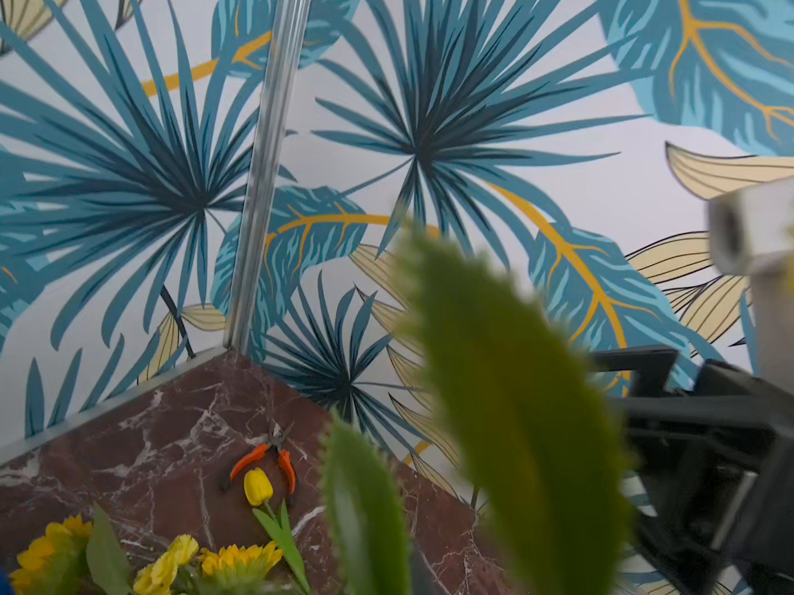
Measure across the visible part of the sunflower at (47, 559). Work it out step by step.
Real size ≈ 5.7 cm
Endpoints: (30, 543), (77, 589)
Size in the image = √((77 − 30)² + (589 − 543)²) = 66 px
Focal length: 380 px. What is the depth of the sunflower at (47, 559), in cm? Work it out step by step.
Distance from the camera = focal length × real size ÷ size in the image = 380 × 5.7 ÷ 66 = 32.8 cm
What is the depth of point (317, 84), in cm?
60.5
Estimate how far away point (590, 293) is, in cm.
53.7
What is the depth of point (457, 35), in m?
0.51
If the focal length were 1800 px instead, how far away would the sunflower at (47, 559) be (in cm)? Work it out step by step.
Distance from the camera = focal length × real size ÷ size in the image = 1800 × 5.7 ÷ 66 = 155.5 cm
